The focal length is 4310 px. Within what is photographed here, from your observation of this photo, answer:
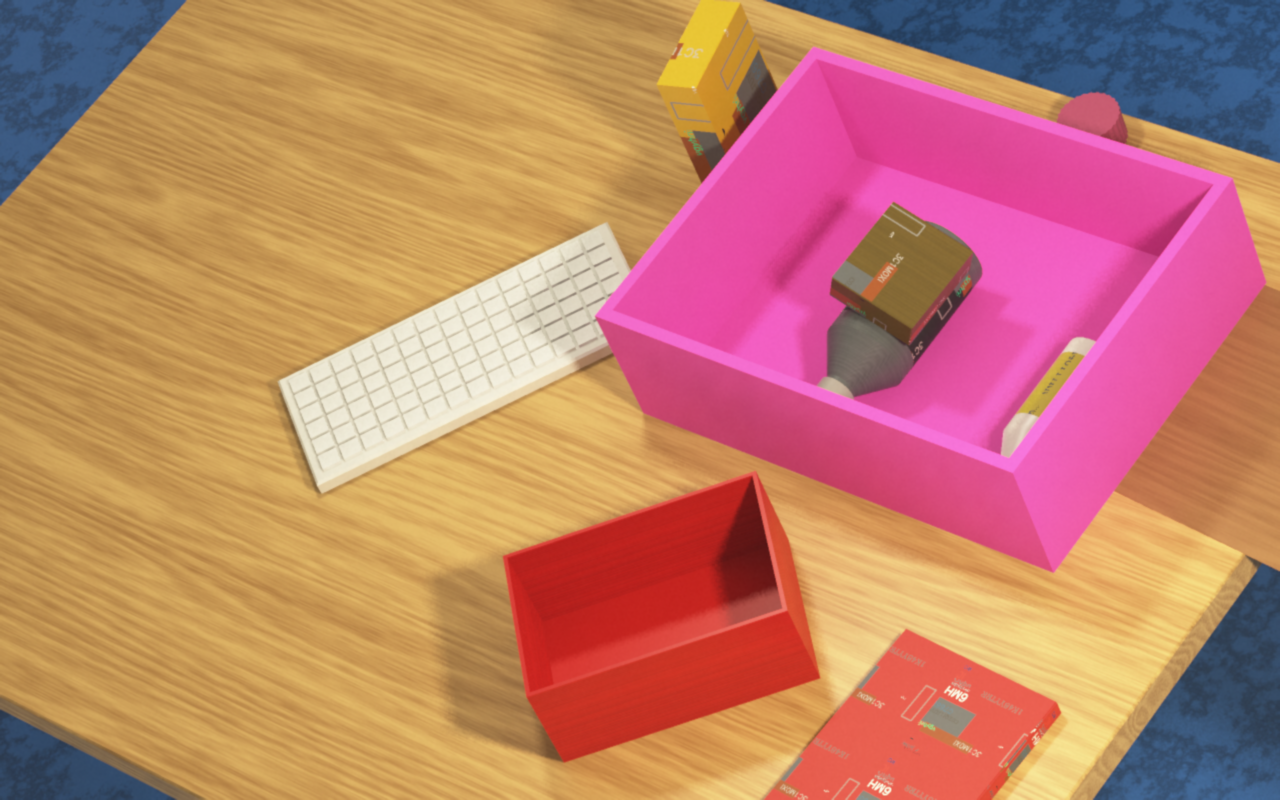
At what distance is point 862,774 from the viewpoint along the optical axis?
309.1 cm

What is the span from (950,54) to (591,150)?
3.738 ft

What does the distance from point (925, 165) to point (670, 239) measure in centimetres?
23.7

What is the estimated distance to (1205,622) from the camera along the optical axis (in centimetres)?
311.2

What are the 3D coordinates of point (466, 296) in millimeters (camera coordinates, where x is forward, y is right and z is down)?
(3528, -142, -85)

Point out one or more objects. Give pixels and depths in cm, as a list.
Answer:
- bin (659,617): 326.0 cm

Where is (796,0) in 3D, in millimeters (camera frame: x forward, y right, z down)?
(4813, 175, -446)

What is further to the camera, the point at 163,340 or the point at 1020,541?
the point at 163,340

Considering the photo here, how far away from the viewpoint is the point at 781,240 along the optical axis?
11.356 feet

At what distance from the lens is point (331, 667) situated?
10.953 feet

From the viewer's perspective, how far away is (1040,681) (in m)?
3.110

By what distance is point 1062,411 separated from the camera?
311.2cm

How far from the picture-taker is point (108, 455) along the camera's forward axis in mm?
3568

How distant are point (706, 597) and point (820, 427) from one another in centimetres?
15.8

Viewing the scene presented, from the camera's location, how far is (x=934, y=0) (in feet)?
15.556

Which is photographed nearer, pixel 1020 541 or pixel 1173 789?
pixel 1020 541

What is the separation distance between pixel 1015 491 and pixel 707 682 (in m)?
0.268

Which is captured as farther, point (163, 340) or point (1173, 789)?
point (1173, 789)
